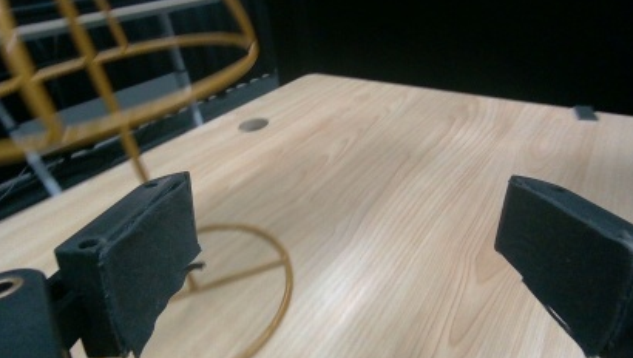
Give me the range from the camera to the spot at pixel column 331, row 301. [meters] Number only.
0.258
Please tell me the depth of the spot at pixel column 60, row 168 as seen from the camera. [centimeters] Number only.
179.4
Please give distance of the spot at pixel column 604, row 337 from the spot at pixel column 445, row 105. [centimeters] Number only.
51.4
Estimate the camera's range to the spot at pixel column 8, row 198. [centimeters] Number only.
157.9
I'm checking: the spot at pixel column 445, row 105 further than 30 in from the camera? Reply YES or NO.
NO
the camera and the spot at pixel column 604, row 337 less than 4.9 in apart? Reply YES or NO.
YES
